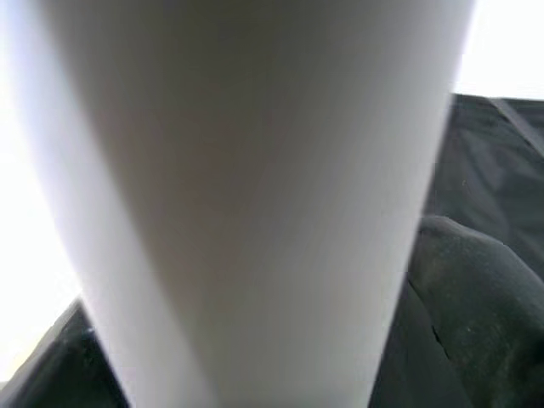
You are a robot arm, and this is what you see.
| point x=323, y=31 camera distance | 5 cm |
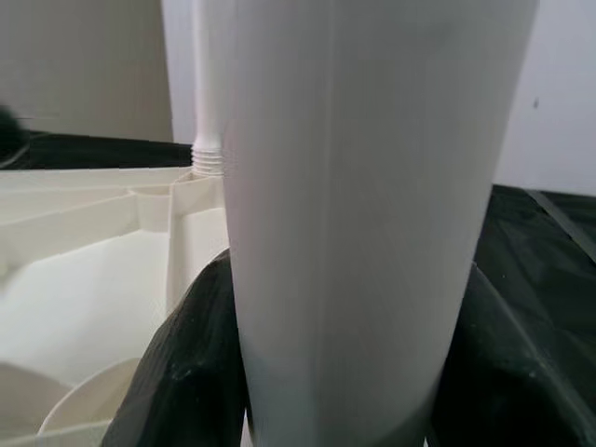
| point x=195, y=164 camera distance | 37 cm |
